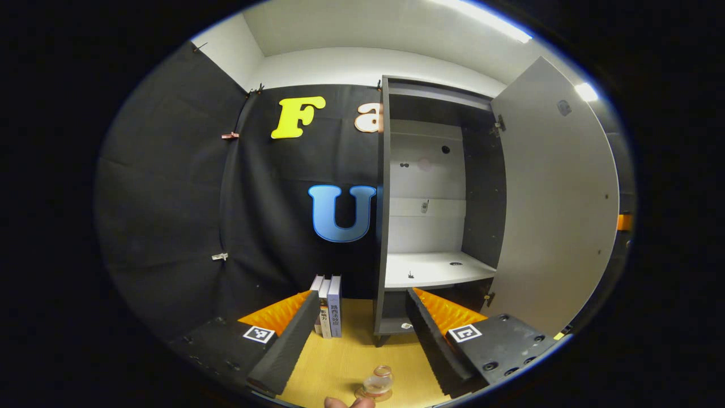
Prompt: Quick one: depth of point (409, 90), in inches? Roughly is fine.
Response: Roughly 17 inches.

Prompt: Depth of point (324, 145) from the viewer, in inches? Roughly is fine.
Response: 34 inches, roughly.

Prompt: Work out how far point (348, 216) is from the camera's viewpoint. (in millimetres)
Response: Somewhere near 854 millimetres.

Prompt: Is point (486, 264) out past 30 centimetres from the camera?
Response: Yes

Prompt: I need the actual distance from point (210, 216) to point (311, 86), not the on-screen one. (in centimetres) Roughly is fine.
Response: That's roughly 103 centimetres.

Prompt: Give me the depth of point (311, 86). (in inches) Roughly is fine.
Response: Its depth is about 34 inches.

